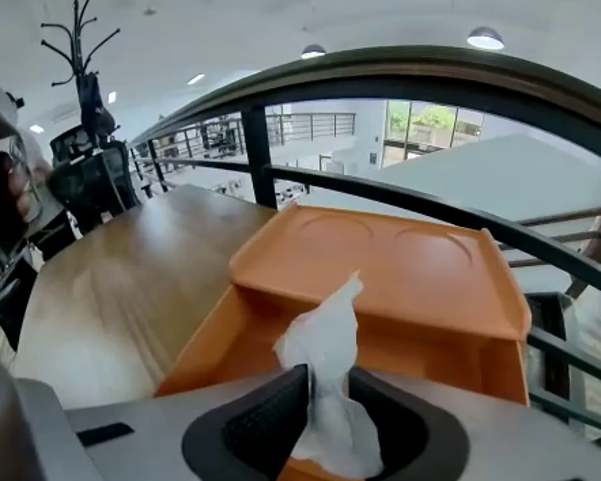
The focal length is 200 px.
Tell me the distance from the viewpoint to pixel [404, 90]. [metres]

0.245 m

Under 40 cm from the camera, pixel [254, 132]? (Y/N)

N

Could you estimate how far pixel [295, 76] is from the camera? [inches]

13.2 in

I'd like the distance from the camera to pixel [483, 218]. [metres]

0.247 m

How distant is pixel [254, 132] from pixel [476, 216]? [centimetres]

55.8 cm

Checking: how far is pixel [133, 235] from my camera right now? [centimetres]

47.8 cm

